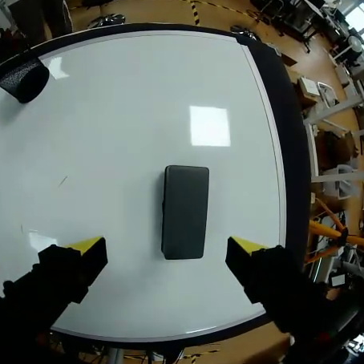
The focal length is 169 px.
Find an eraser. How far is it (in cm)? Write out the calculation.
Position in the image: (185, 203)
Opposite edges: (163, 211), (206, 214)
Size in pixels = sqrt((206 - 163)^2 + (214 - 211)^2) = 43 px
Real size: about 4.7 cm
Depth = focal length * real size / size in pixels = 169 * 4.7 / 43 = 18.5 cm
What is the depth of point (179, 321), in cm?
21.3
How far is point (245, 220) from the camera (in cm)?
22.6
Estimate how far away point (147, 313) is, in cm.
21.1
